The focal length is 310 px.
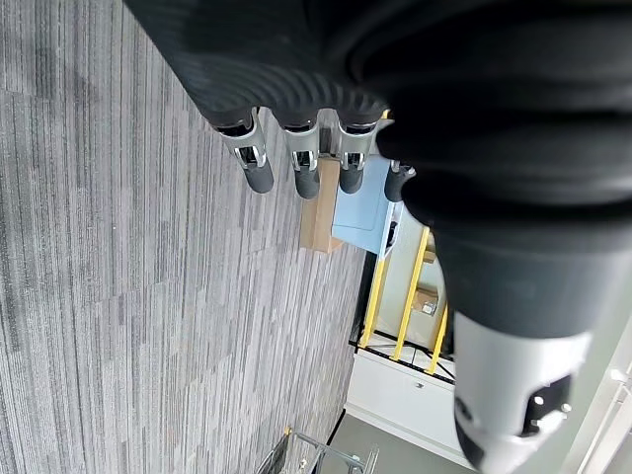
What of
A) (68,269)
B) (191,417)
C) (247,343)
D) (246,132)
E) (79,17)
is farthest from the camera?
(247,343)

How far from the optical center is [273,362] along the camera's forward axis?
148.8cm

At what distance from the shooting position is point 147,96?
0.635 meters

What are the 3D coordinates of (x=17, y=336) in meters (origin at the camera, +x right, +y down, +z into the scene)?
(-0.542, 0.146, 0.543)

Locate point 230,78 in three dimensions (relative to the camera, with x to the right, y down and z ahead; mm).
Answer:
(-25, -47, 83)

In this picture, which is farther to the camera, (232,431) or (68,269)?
(232,431)

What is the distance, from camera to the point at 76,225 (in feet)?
1.932

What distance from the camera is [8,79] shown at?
1.456ft

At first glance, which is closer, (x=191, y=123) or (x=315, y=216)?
(x=191, y=123)

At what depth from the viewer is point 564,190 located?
0.156 feet

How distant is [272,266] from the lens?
1273mm

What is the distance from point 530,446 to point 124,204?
0.770 m

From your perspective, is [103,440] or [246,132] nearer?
[246,132]

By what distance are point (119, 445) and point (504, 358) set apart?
1.040 meters

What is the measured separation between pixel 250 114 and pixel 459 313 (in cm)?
10.5

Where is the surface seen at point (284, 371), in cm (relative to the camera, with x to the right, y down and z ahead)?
(-20.4, 63.1, 165.3)

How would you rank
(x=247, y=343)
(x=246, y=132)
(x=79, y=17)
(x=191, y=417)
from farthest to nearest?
(x=247, y=343) > (x=191, y=417) > (x=79, y=17) > (x=246, y=132)

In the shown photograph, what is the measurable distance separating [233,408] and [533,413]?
4.555ft

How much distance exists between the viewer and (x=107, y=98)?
1.867ft

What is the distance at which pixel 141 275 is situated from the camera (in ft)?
2.429

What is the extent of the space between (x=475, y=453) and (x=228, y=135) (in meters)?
0.137

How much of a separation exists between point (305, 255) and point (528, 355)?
1.502 metres

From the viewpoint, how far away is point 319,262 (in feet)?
5.751
